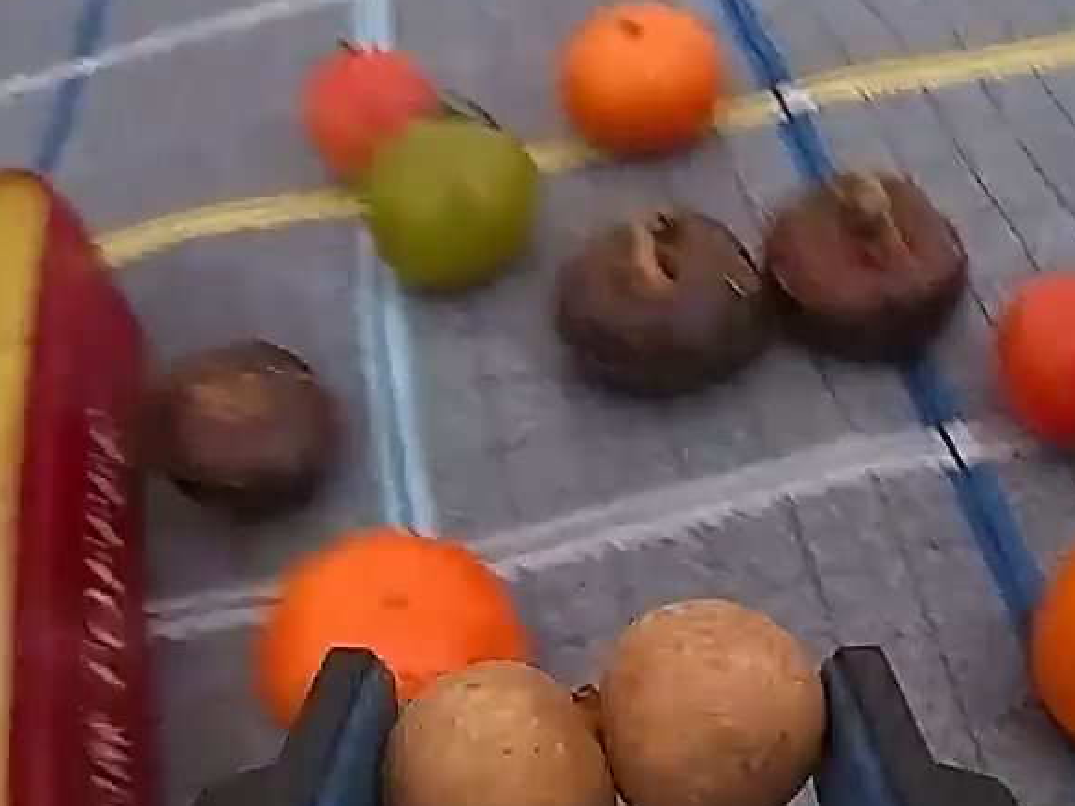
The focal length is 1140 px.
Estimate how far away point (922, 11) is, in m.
0.293
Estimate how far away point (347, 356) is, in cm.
23.9
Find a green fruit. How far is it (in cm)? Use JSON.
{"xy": [454, 196], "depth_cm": 22.8}
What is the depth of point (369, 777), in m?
0.103
